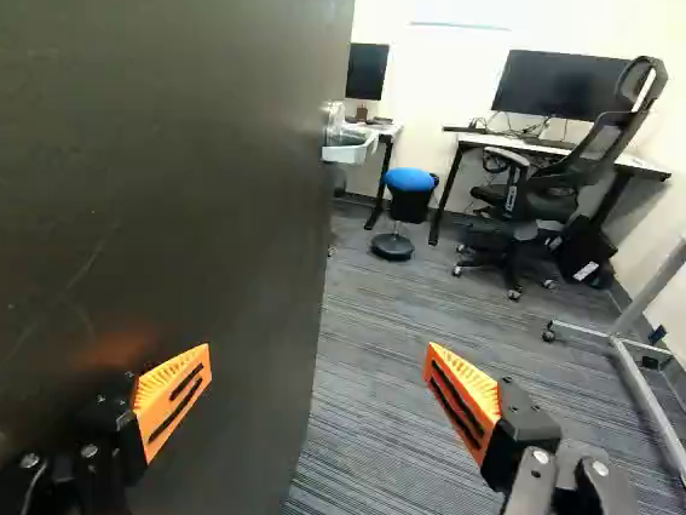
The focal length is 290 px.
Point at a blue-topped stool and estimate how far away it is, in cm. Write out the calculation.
Location: (410, 186)
Edge pixels: (384, 257), (414, 168)
Size in pixels = sqrt((414 - 384)^2 + (257 - 168)^2) = 94 px
True size: about 60.0 cm
Distance from the camera = focal length * true size / size in pixels = 290 * 60.0 / 94 = 185.1 cm
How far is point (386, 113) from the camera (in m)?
2.462
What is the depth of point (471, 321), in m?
1.606
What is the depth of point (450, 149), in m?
2.412
